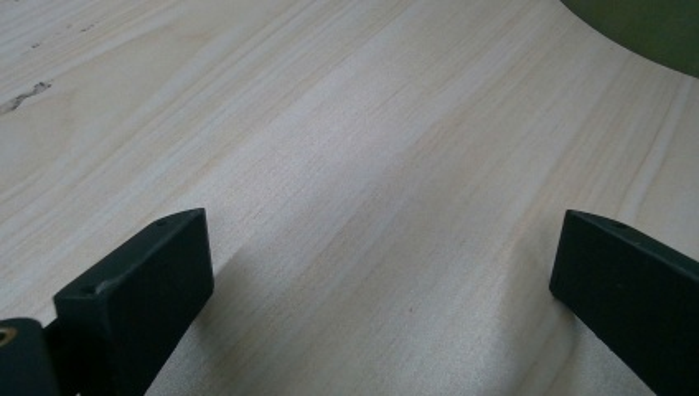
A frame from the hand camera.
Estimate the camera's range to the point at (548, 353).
3.8 inches

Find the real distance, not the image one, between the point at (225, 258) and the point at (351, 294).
1.6 inches

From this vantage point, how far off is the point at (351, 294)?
4.0 inches

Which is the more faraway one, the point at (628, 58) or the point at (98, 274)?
The point at (628, 58)

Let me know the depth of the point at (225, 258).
4.2 inches

